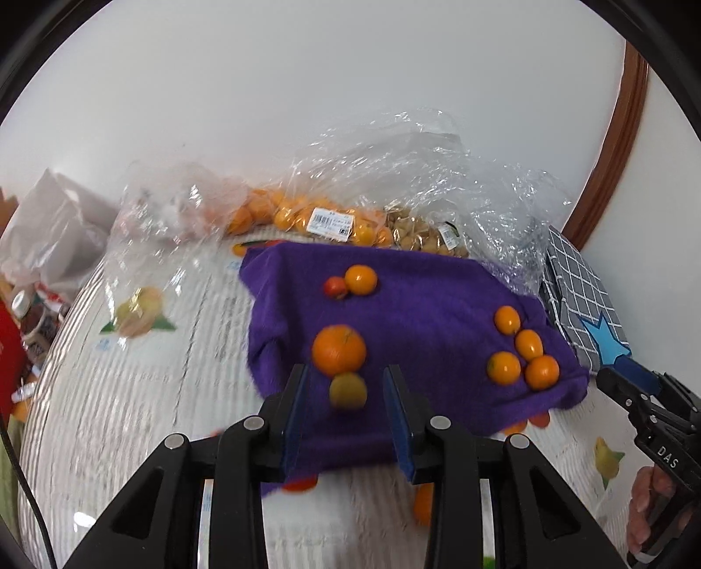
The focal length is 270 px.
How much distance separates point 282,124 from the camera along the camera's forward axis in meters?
0.328

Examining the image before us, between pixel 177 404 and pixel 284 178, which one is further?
pixel 284 178

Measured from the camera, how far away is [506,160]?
403 millimetres

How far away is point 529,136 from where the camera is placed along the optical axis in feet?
1.178

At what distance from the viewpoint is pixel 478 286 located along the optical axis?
0.336 m

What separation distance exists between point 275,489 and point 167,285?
22.6 cm

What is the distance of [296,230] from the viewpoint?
357 millimetres

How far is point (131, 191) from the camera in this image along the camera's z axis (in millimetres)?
230

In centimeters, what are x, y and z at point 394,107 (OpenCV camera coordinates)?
(7.3, -30.2, 32.9)

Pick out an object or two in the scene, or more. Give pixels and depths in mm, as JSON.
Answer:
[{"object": "large round orange", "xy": [339, 350], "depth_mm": 194}, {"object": "small yellow-green fruit", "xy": [348, 390], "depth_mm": 177}]

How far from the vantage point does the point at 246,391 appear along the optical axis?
0.615 ft

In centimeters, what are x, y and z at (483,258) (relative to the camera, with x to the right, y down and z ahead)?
(18.9, -6.4, 33.7)

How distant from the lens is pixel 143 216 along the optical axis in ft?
0.734

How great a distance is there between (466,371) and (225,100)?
0.468m

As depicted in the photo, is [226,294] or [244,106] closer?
[226,294]

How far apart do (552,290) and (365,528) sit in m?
0.430

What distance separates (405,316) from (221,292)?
7.49 inches

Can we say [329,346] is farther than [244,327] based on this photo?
No
